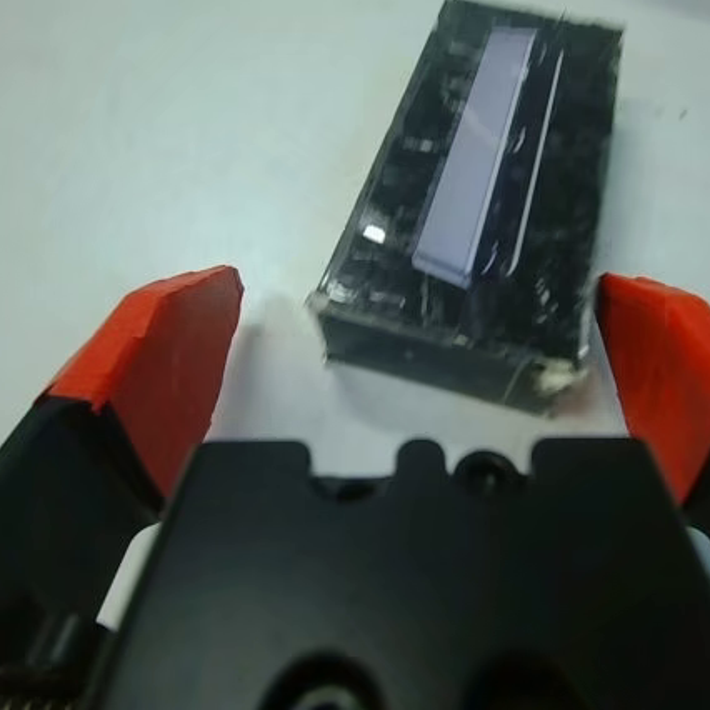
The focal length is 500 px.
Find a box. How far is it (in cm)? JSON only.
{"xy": [457, 284], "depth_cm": 10.2}
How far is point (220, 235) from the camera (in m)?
0.140
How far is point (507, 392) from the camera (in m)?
0.107
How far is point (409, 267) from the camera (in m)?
0.105
